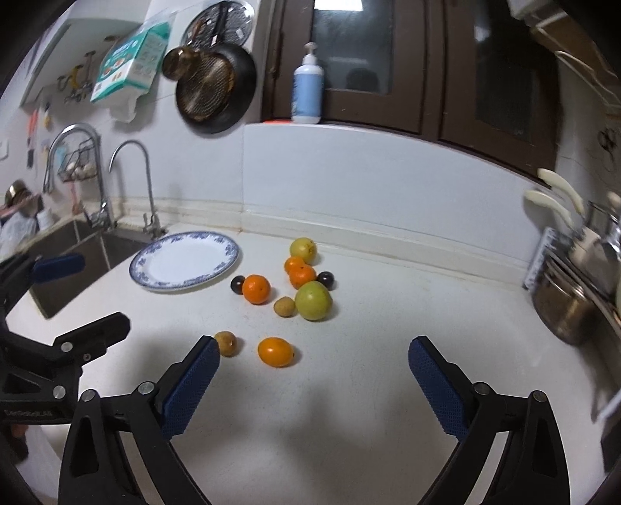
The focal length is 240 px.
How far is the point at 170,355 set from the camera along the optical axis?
0.228 meters

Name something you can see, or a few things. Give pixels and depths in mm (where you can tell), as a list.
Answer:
- pump bottle [307,87]: 371 mm
- blue-rimmed white plate [155,268]: 369 mm
- pot [563,307]
- frying pan [214,89]: 356 mm

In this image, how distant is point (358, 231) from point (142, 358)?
17.03 inches

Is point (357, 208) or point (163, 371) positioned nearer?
point (163, 371)

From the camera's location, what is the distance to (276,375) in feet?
0.757

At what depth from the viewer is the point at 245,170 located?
48.1cm

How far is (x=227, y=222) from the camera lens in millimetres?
541

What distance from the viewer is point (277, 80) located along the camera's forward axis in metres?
0.420

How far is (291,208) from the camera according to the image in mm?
501

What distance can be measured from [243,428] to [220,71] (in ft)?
1.887

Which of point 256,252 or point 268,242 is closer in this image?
point 256,252

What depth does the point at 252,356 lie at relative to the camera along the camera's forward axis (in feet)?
0.815

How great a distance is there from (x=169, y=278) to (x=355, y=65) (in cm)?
56.3

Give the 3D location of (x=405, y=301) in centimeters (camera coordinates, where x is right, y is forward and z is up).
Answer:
(14.6, 36.1, -5.5)

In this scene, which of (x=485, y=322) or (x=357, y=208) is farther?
(x=357, y=208)

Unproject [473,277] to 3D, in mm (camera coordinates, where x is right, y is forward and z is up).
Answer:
(348, 438, -23)

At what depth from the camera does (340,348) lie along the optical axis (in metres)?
0.272

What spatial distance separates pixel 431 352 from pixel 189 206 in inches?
24.68
